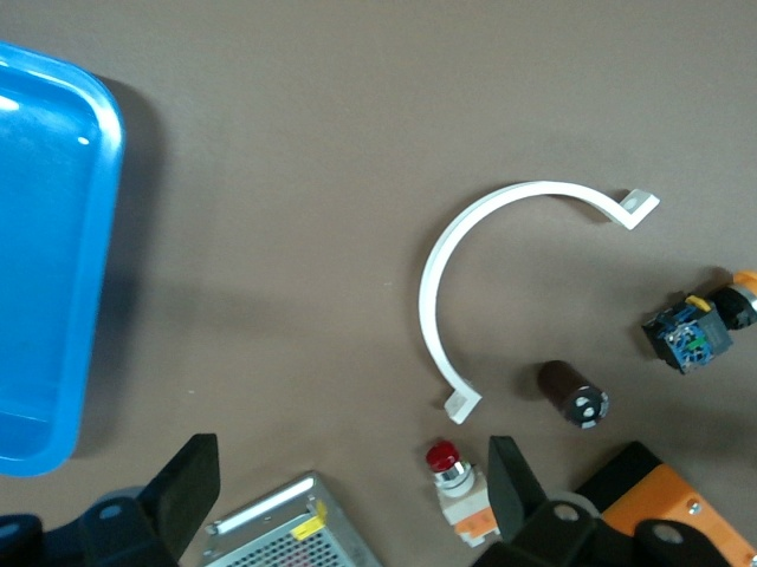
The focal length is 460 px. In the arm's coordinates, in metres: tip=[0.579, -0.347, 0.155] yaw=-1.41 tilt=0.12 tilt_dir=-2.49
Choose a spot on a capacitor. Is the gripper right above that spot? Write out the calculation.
Capacitor: at (582, 402)
Spot straight below the gripper: (354, 332)
Gap right in the image ≈ 0.146 m
Gap up in the image ≈ -0.039 m
Image right, in the arm's axes = (cos(yaw), sin(yaw)) = (cos(-1.41), sin(-1.41)) = (0.160, -0.987)
Image up, in the arm's axes = (-sin(yaw), cos(yaw)) = (0.987, 0.160)
Move = gap right * image right + gap up * image up = 0.146 * (0.160, -0.987) + (-0.039) * (0.987, 0.160) = (-0.015, -0.150) m
New position = tip + move = (0.579, -0.347) + (-0.015, -0.150) = (0.564, -0.497) m
Length of the move = sqrt((-0.015)^2 + (-0.150)^2) = 0.151 m
Lined up (within 0.02 m)? 0.151 >= 0.02, so no
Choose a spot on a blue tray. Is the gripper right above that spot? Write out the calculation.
Blue tray: at (62, 129)
Spot straight below the gripper: (354, 332)
Gap right in the image ≈ -0.178 m
Gap up in the image ≈ 0.139 m
Image right, in the arm's axes = (cos(yaw), sin(yaw)) = (cos(-1.41), sin(-1.41)) = (0.160, -0.987)
Image up, in the arm's axes = (-sin(yaw), cos(yaw)) = (0.987, 0.160)
Move = gap right * image right + gap up * image up = -0.178 * (0.160, -0.987) + 0.139 * (0.987, 0.160) = (0.109, 0.198) m
New position = tip + move = (0.579, -0.347) + (0.109, 0.198) = (0.688, -0.149) m
Length of the move = sqrt(0.109^2 + 0.198^2) = 0.226 m
Lined up (within 0.02 m)? 0.226 >= 0.02, so no
